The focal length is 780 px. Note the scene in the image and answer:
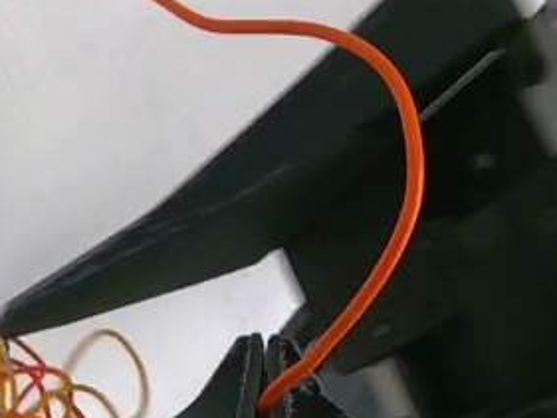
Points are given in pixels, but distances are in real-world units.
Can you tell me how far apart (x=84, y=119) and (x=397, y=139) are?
19.8cm

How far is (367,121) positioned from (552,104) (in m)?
0.036

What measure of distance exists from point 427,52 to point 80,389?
0.223 metres

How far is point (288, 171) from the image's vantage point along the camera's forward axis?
159 mm

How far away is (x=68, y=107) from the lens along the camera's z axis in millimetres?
324

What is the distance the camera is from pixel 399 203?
0.176 metres

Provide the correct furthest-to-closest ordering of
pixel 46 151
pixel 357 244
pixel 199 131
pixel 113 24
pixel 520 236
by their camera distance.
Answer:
pixel 199 131 > pixel 113 24 > pixel 46 151 > pixel 357 244 > pixel 520 236

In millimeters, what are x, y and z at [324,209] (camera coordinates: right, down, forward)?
(11, 0, 188)

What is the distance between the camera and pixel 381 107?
6.09 inches

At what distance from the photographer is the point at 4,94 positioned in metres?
0.302

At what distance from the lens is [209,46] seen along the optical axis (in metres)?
0.391

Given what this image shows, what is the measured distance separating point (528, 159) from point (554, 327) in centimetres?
3.4

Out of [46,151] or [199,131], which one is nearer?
[46,151]

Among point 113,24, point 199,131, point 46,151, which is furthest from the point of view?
point 199,131

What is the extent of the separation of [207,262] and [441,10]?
0.078 meters

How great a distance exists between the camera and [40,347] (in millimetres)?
306

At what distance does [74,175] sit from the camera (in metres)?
0.324

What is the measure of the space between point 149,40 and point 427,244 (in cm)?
22.7

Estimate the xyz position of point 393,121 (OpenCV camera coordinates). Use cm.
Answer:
(2.3, -1.7, 15.7)

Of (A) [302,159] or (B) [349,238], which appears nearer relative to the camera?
(A) [302,159]

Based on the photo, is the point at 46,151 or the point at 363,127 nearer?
the point at 363,127

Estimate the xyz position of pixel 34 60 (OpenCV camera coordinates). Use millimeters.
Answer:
(-97, -59, 313)

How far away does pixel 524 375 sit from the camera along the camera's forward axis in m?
0.156
